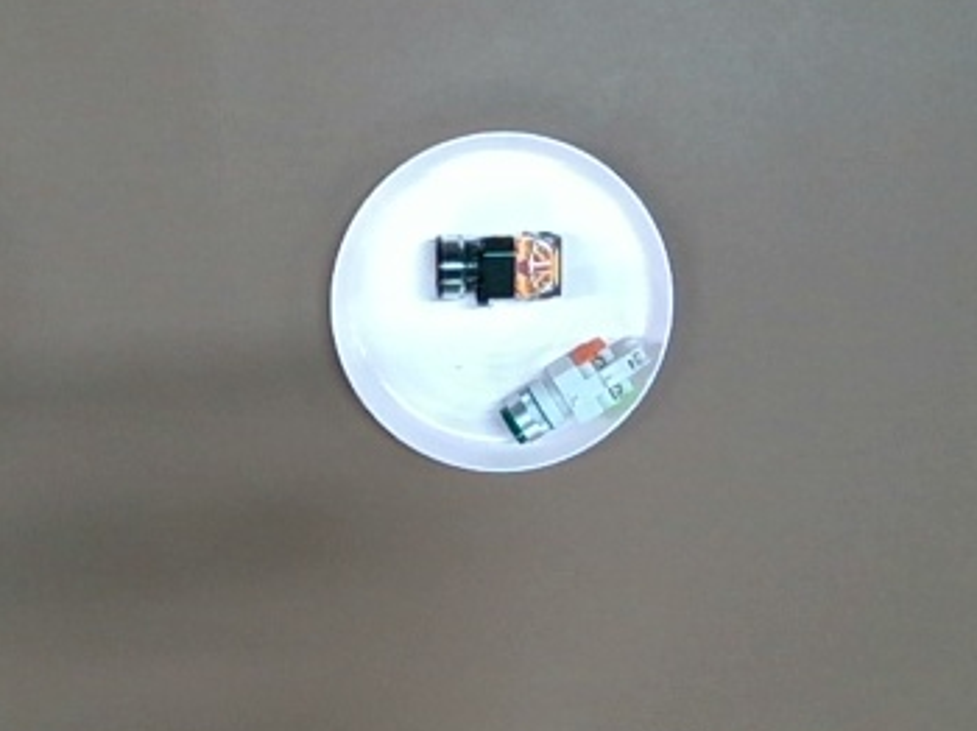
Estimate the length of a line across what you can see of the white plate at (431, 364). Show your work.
Real span ≈ 18.4 cm
Edge pixels: (502, 132), (502, 470)
Span in the image = 470 − 132 = 338 px
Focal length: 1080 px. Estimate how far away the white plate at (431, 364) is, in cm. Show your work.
Depth = focal length × real span / span in the image = 1080 × 18.4 / 338 = 58.8 cm
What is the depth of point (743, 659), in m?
0.63
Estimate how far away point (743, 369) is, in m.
0.60
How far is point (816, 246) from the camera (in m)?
0.59
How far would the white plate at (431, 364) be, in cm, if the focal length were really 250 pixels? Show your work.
Depth = focal length × real span / span in the image = 250 × 18.4 / 338 = 13.6 cm
